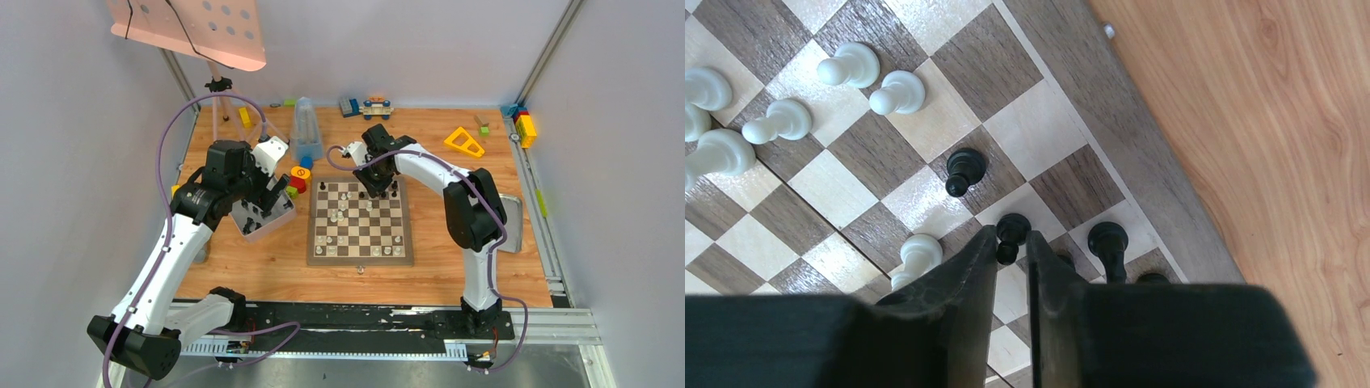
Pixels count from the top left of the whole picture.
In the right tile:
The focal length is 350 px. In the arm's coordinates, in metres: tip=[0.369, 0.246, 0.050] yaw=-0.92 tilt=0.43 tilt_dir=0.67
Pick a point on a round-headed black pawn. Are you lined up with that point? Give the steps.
Round-headed black pawn: at (1013, 228)
Going straight down, the gripper lands at: (1010, 233)
Offset right in the image ≈ 0.001 m
Offset up in the image ≈ 0.003 m
Image right, in the arm's axes = (cos(yaw), sin(yaw)) = (cos(-0.92), sin(-0.92)) = (0.606, -0.796)
Image up, in the arm's axes = (-sin(yaw), cos(yaw)) = (0.796, 0.606)
Move = offset right × image right + offset up × image up = 0.001 × (0.606, -0.796) + 0.003 × (0.796, 0.606) = (0.003, 0.001) m
Target = tip + move = (0.369, 0.246) + (0.003, 0.001) = (0.372, 0.247) m
Length of the move = √(0.003² + 0.001²) = 0.003 m
Lined up (within 0.02 m)? 0.003 < 0.02, so yes
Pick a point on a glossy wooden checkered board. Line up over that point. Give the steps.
Glossy wooden checkered board: at (1133, 153)
Going straight down, the gripper lands at: (1010, 233)
Offset right in the image ≈ 0.050 m
Offset up in the image ≈ 0.033 m
Image right, in the arm's axes = (cos(yaw), sin(yaw)) = (cos(-0.92), sin(-0.92)) = (0.606, -0.796)
Image up, in the arm's axes = (-sin(yaw), cos(yaw)) = (0.796, 0.606)
Move = offset right × image right + offset up × image up = 0.050 × (0.606, -0.796) + 0.033 × (0.796, 0.606) = (0.057, -0.020) m
Target = tip + move = (0.369, 0.246) + (0.057, -0.020) = (0.426, 0.226) m
Length of the move = √(0.057² + (-0.020)²) = 0.060 m
Already lined up (within 0.02 m)? 0.060 ≥ 0.02, so no
